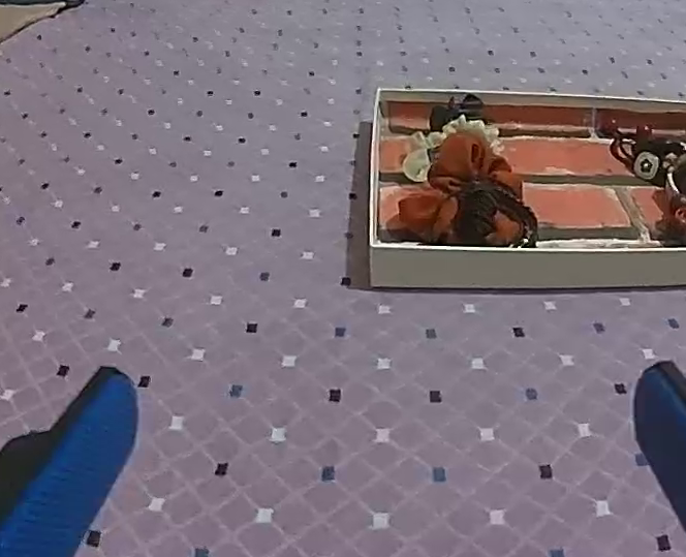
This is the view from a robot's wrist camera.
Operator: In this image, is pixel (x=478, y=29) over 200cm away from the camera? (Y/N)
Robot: N
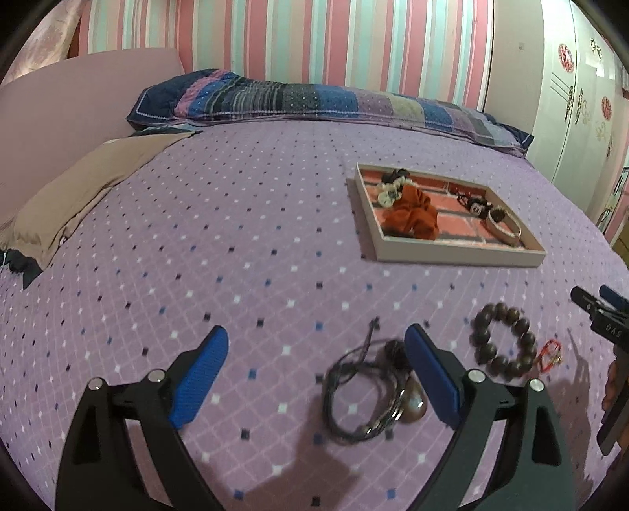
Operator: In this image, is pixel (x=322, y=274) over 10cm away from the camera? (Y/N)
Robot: Y
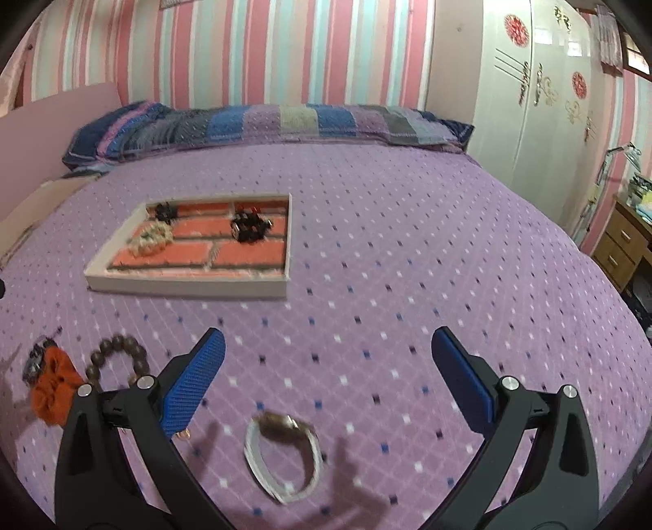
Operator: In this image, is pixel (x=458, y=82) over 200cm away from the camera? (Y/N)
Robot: N
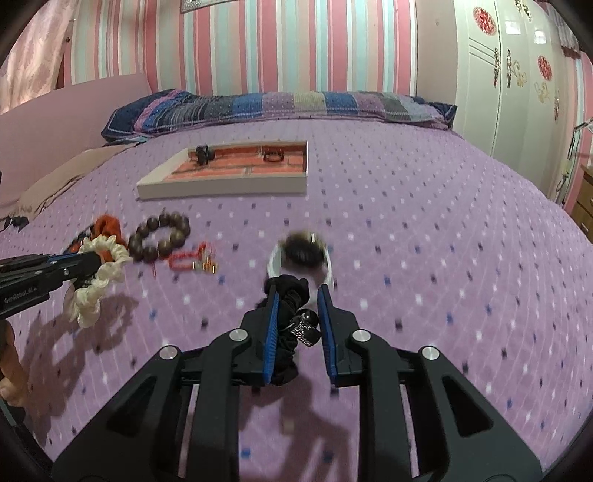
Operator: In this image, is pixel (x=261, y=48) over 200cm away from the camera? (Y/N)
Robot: N
